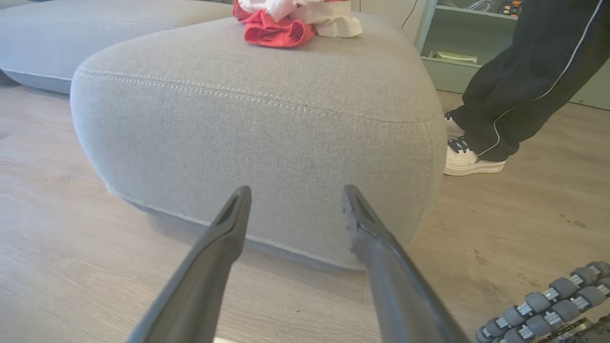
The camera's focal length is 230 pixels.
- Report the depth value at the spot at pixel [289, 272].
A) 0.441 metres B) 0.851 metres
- A
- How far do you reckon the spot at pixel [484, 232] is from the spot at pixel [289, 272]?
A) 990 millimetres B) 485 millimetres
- B
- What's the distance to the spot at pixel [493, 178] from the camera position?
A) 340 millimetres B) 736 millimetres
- B
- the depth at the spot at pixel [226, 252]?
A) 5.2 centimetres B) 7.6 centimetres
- B
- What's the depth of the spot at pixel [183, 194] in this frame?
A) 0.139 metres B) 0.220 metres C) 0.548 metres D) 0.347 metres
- D
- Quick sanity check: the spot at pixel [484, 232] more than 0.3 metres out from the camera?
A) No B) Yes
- B
